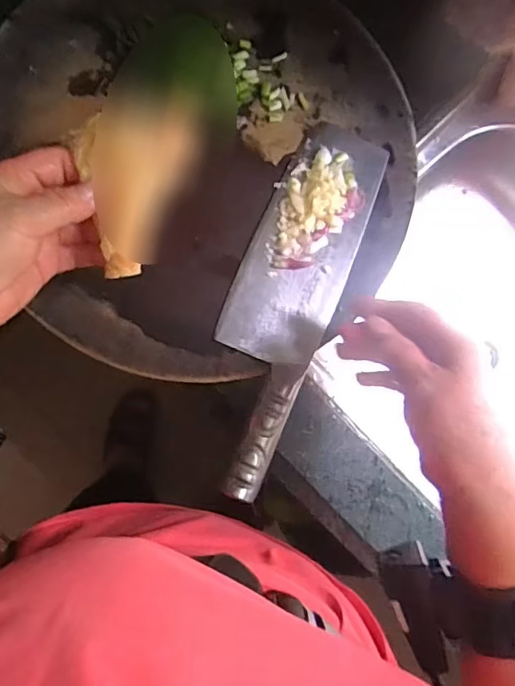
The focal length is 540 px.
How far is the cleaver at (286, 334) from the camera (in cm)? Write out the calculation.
Edge pixels: (375, 146), (228, 496)
Actual size ~ 30.2 cm
Size in the image = sqrt((375 - 228)**2 + (496 - 146)**2) = 380 px
Depth = focal length * actual size / size in the image = 540 * 30.2 / 380 = 42.9 cm
